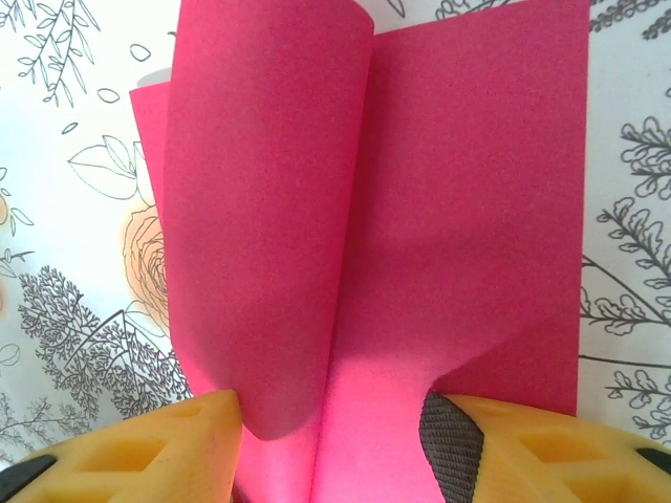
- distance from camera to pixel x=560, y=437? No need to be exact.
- 0.07 m
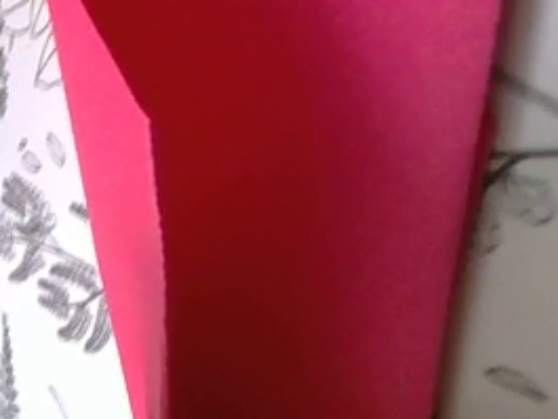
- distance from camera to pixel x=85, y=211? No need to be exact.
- 0.12 m
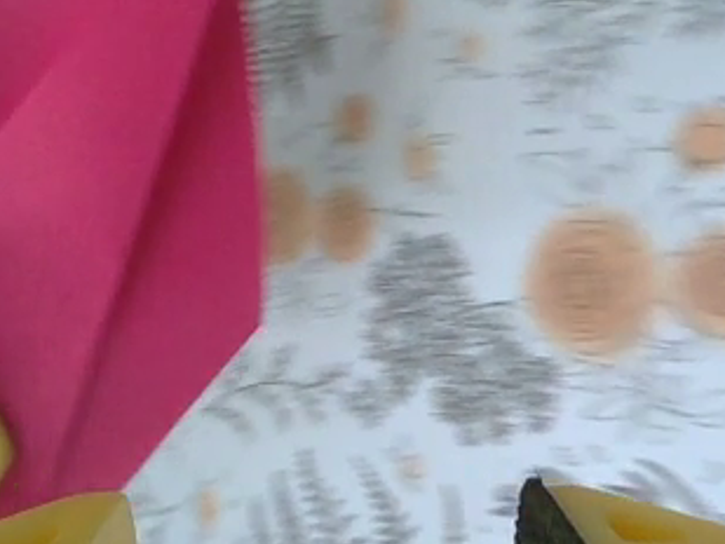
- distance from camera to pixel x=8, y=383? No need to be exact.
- 0.23 m
